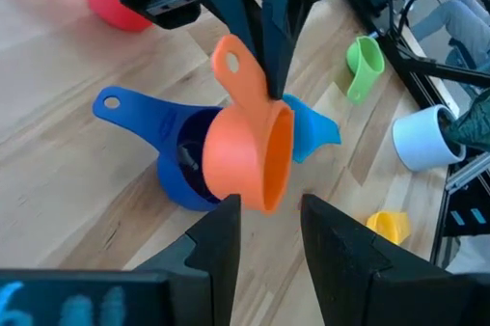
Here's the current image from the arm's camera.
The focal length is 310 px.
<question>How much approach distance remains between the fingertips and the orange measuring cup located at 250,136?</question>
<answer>0.081 m</answer>
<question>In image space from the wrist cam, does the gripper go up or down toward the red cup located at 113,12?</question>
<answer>up</answer>
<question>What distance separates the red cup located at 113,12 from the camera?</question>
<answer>0.266 m</answer>
